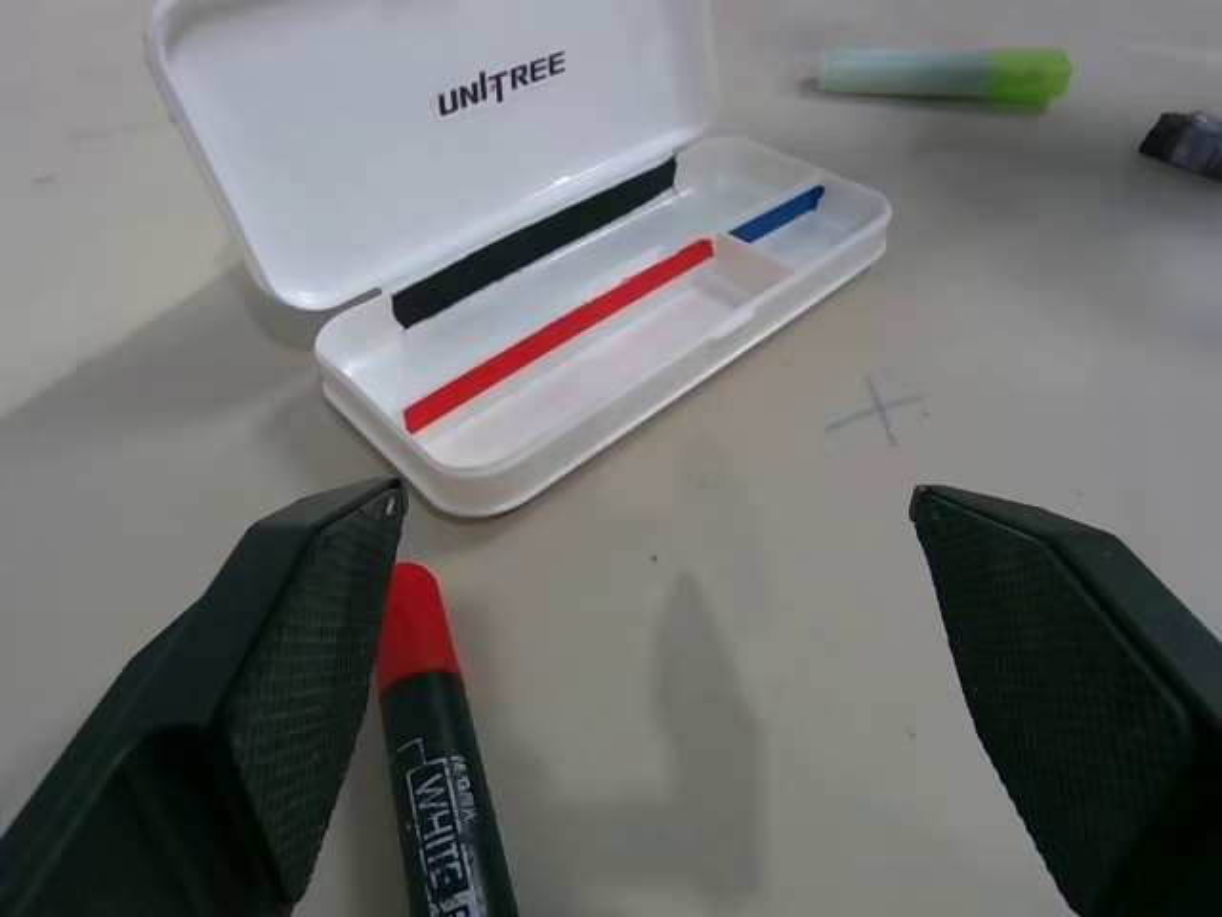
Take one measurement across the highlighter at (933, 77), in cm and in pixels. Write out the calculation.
Actual size ≈ 10.5 cm
Opposite edges: (820, 77), (1070, 77)
Size in pixels = 1070 - 820 = 250 px
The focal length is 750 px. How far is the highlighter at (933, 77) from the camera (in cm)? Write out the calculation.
Depth = focal length · actual size / size in pixels = 750 · 10.5 / 250 = 31.5 cm
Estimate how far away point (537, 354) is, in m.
0.227
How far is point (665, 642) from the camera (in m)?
0.164
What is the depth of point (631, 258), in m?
0.259
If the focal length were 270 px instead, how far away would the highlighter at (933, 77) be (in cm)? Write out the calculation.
Depth = focal length · actual size / size in pixels = 270 · 10.5 / 250 = 11.3 cm
